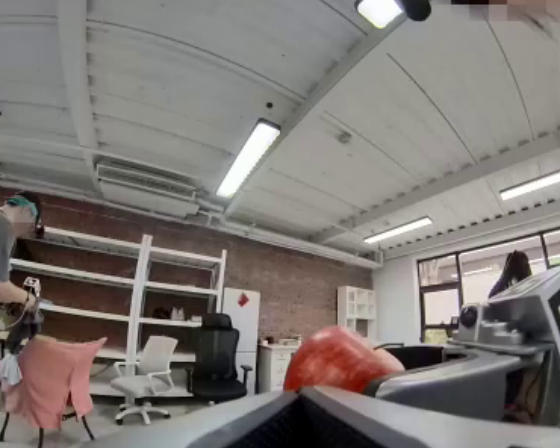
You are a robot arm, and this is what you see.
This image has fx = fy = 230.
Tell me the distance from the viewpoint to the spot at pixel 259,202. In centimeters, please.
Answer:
347.3
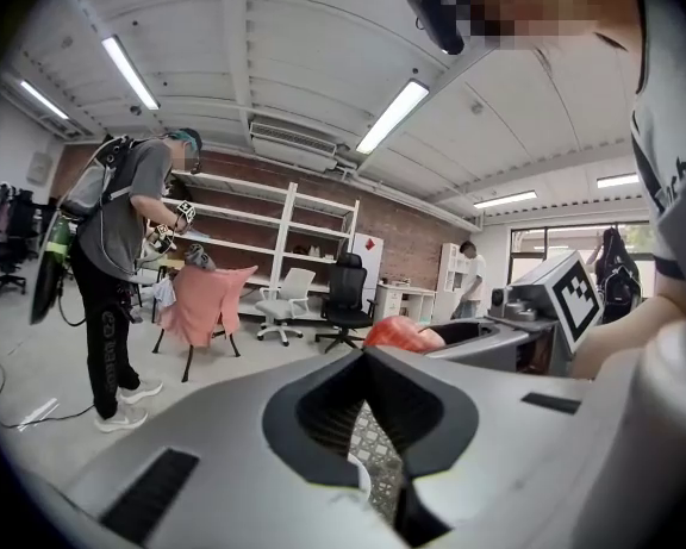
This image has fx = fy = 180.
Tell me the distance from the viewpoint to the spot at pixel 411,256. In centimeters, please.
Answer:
371.2
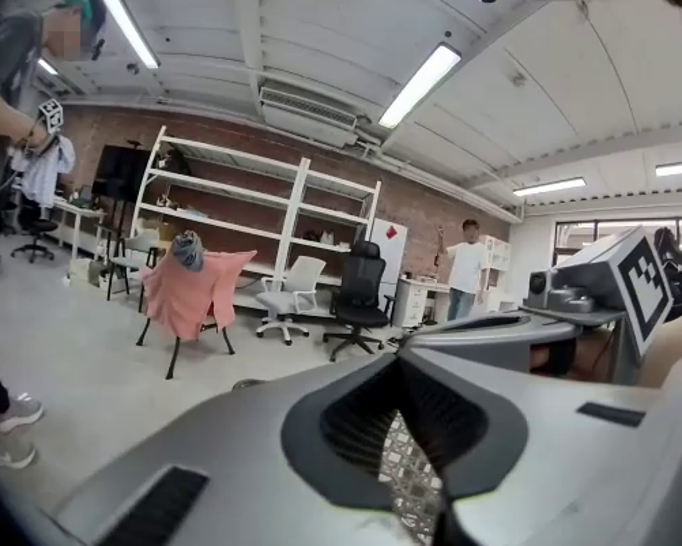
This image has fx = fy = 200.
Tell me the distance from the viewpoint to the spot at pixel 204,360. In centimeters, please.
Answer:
137.9
